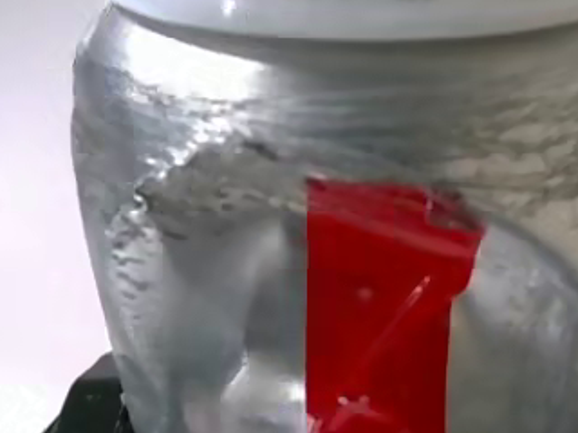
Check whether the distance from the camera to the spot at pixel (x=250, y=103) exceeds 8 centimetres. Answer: no
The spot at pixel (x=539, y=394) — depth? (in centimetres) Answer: roughly 5.8 centimetres
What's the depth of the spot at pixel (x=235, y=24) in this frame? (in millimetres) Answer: roughly 56 millimetres
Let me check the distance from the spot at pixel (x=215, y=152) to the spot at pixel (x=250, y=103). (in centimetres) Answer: roughly 0.5 centimetres
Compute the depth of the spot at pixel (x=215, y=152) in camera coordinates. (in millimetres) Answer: roughly 56 millimetres
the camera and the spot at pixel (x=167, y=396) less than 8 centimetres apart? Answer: yes
